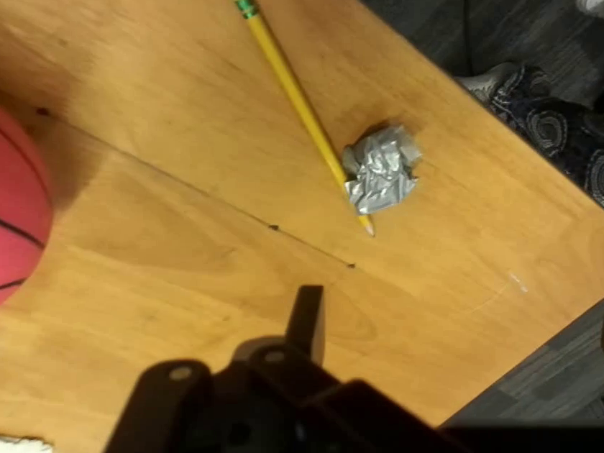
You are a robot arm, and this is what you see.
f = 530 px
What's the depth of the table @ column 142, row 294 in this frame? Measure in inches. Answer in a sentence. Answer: The table @ column 142, row 294 has a depth from the camera of 14.9 in.
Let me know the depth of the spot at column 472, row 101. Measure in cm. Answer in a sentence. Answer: The spot at column 472, row 101 lies at roughly 31.1 cm from the camera.
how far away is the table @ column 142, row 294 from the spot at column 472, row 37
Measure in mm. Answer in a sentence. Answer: The distance from the spot at column 472, row 37 to the table @ column 142, row 294 is 1083 mm.
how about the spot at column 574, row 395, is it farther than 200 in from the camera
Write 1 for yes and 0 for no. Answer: 0
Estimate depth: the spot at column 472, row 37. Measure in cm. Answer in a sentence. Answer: The distance from the camera to the spot at column 472, row 37 is 120.1 cm.
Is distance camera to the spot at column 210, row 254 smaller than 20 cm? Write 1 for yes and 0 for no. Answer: 0
